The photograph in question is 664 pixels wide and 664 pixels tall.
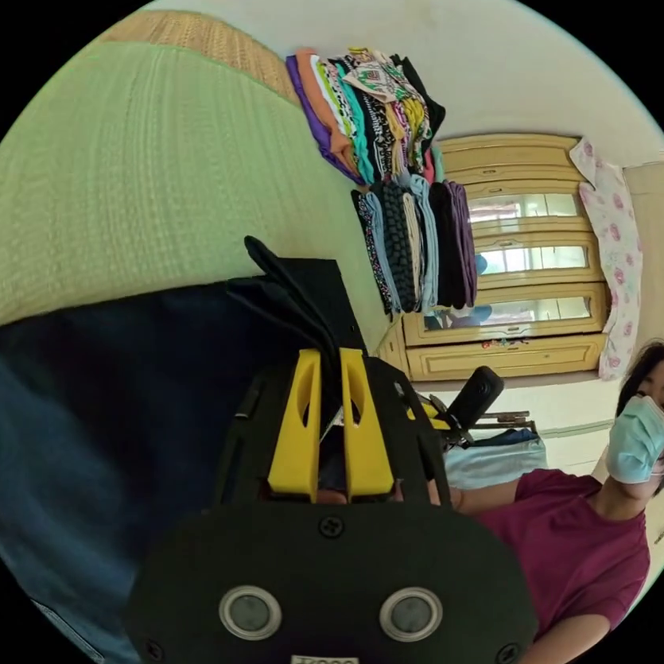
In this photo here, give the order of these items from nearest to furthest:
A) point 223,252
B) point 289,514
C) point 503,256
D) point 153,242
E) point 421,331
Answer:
1. point 289,514
2. point 153,242
3. point 223,252
4. point 503,256
5. point 421,331

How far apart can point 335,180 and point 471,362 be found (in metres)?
2.11

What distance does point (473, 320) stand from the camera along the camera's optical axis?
6.240ft

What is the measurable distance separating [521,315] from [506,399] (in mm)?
864

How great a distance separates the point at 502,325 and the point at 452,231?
5.013 feet

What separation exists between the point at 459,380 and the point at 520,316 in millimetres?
963

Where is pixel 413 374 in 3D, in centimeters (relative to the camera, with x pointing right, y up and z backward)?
(94.1, -47.5, -242.6)

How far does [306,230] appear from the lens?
0.51 metres

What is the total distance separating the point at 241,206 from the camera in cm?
33.7

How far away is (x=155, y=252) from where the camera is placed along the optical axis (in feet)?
0.68

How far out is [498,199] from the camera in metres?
1.43

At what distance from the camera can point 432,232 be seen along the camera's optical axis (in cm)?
80.4

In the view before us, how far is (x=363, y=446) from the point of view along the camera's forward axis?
0.07 meters

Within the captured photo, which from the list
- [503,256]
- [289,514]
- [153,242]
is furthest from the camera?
[503,256]

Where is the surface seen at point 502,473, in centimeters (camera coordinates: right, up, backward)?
(102.7, -80.3, -91.3)

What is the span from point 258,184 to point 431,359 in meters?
2.30

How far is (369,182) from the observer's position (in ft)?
3.09

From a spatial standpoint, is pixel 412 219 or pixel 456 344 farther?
pixel 456 344

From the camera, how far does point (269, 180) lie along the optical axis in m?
0.41

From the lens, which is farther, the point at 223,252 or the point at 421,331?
the point at 421,331

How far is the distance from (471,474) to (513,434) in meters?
0.42

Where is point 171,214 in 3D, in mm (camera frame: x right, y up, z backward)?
(-205, 158, -224)
